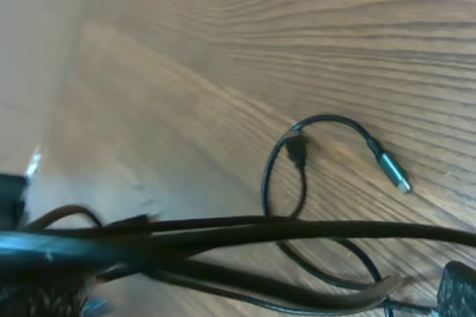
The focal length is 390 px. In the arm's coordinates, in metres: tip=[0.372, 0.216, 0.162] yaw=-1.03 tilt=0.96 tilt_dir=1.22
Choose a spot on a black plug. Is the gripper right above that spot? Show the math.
Black plug: pixel (294, 138)
Going straight down, the gripper lands at: (468, 260)
Gap right in the image ≈ -0.127 m
Gap up in the image ≈ 0.095 m
Image right, in the arm's axes = (cos(yaw), sin(yaw)) = (cos(-1.03), sin(-1.03)) = (0.515, -0.857)
Image up, in the arm's axes = (-sin(yaw), cos(yaw)) = (0.857, 0.515)
Move = gap right × image right + gap up × image up = -0.127 × (0.515, -0.857) + 0.095 × (0.857, 0.515) = (0.016, 0.158) m
Target = tip + move = (0.372, 0.216) + (0.016, 0.158) = (0.388, 0.374) m
Length of the move = √(0.016² + 0.158²) = 0.159 m
Lined up (within 0.02 m)? 0.159 ≥ 0.02, so no
